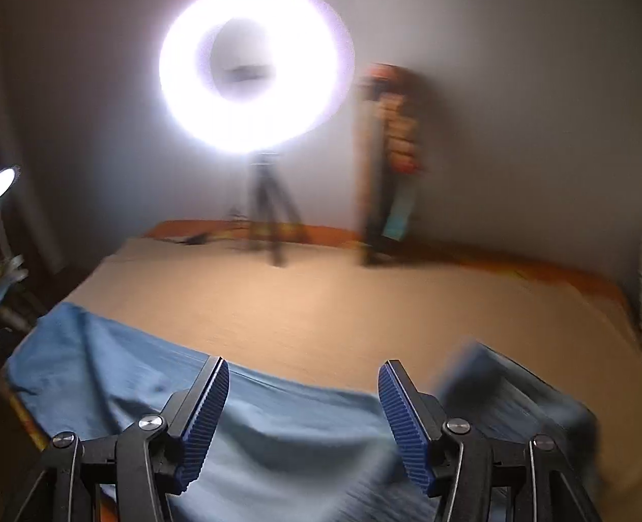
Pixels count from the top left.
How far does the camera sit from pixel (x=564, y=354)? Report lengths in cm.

Around 32.3 cm.

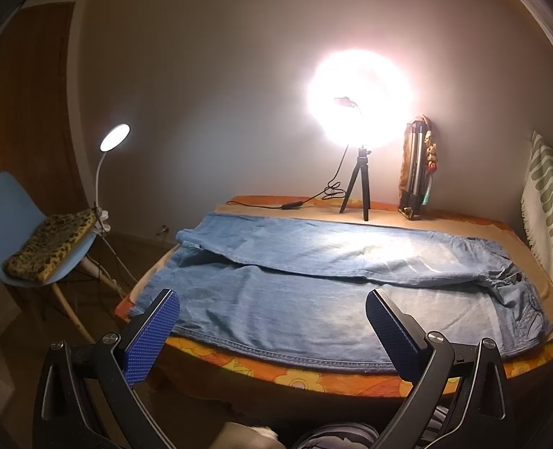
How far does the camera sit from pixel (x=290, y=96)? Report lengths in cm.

Around 64.1 cm.

